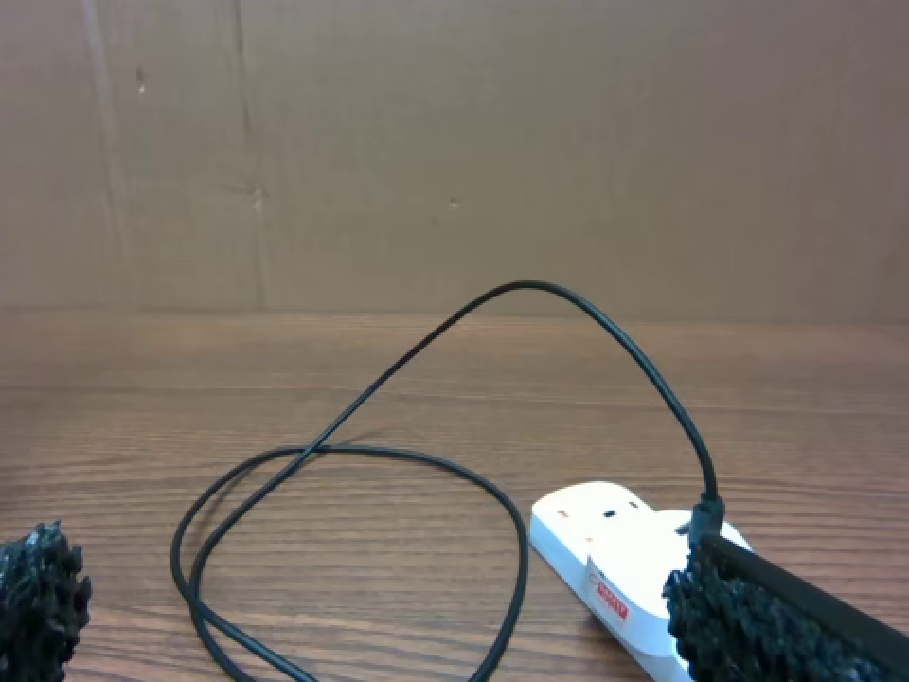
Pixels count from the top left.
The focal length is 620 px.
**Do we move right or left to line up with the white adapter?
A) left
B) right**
B

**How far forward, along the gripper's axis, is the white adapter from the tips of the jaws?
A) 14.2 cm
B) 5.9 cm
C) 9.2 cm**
A

